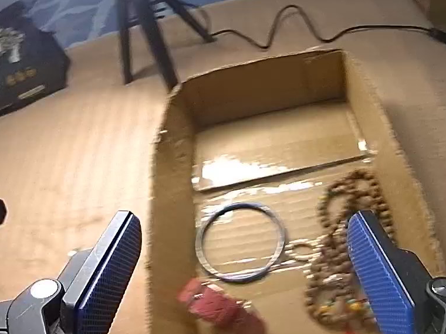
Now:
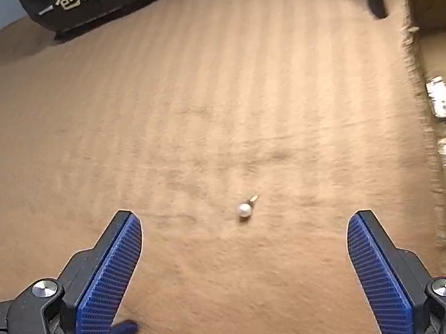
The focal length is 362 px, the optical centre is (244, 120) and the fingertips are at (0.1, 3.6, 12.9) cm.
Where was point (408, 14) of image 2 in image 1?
[164, 120]
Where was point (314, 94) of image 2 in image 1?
[124, 176]
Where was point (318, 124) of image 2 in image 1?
[122, 197]
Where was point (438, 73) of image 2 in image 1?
[203, 158]
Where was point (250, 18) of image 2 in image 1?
[95, 118]
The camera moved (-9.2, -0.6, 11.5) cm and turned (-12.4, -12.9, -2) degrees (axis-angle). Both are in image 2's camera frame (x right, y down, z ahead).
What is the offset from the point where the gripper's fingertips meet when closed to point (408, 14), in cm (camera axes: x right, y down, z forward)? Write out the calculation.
In image 1: (164, 120)
Lens distortion: too large to triangulate
Depth ≈ 18.5 cm
Right of the camera ≈ 9.4 cm
Down from the camera ≈ -6.1 cm
From the fingertips = (right, down, depth) - fingertips = (9.4, -6.1, 18.5) - (0.1, 3.6, 12.9) = (9.3, -9.7, 5.6) cm
Between the fingers? no
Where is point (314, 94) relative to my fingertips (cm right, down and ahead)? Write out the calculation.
In image 1: (124, 176)
Lens distortion: too large to triangulate
Depth ≈ 26.0 cm
Right of the camera ≈ 5.1 cm
Down from the camera ≈ -2.0 cm
From the fingertips = (right, down, depth) - fingertips = (5.1, -2.0, 26.0) - (0.1, 3.6, 12.9) = (5.0, -5.6, 13.1) cm
Between the fingers? no
